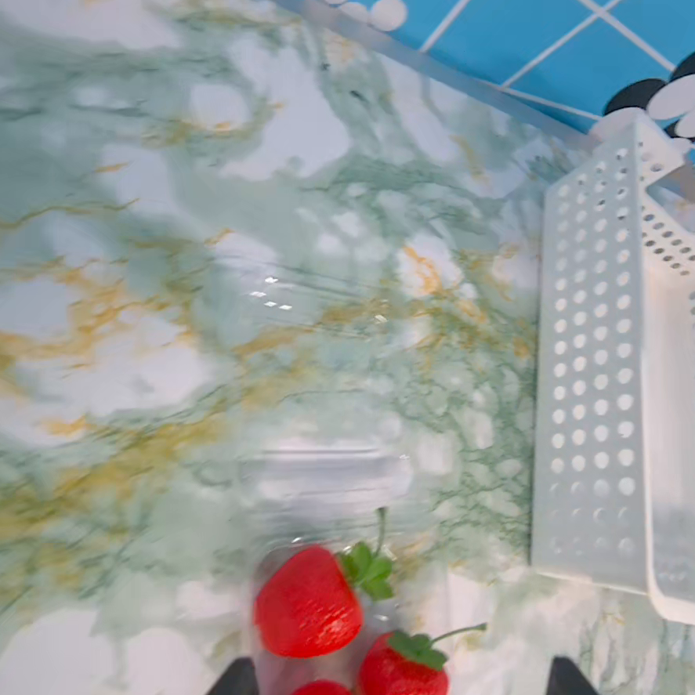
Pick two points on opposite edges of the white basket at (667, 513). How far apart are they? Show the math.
Physical size ≈ 29.0 cm
Edges: (670, 619), (687, 162)
Size in the image = √((687 - 670)² + (619 - 162)²) = 457 px
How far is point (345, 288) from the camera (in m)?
0.281
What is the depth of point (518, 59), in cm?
40.9
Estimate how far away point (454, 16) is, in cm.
36.3
